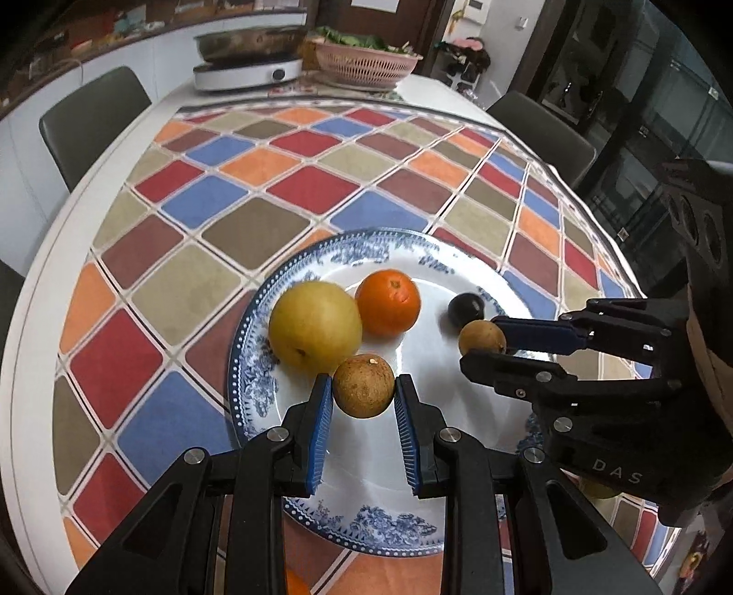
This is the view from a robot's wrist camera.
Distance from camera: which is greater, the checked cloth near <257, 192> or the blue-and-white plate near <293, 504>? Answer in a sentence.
As for the checked cloth near <257, 192> and the blue-and-white plate near <293, 504>, the farther away is the checked cloth.
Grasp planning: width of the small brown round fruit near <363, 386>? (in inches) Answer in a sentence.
A grasp on the small brown round fruit near <363, 386> requires a jaw opening of about 1.0 inches.
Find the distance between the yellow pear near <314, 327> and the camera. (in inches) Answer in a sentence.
In this image, the depth of the yellow pear near <314, 327> is roughly 5.0 inches.
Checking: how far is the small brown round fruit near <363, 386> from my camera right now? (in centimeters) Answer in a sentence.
The distance from the camera to the small brown round fruit near <363, 386> is 10.5 centimeters.
